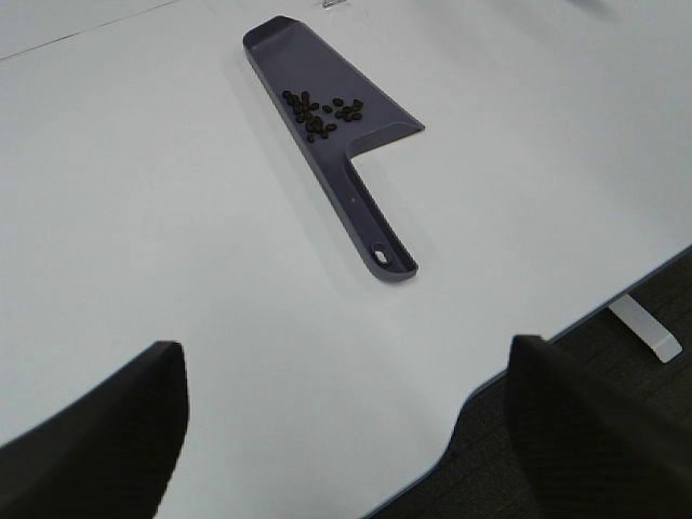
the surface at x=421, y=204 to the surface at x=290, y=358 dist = 17 cm
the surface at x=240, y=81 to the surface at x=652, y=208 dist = 40 cm
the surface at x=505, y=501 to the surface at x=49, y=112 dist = 94 cm
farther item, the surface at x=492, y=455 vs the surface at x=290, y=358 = the surface at x=492, y=455
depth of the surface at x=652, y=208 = 43 cm
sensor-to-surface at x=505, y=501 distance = 97 cm
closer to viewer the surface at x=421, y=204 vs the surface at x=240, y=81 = the surface at x=421, y=204
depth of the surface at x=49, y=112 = 54 cm
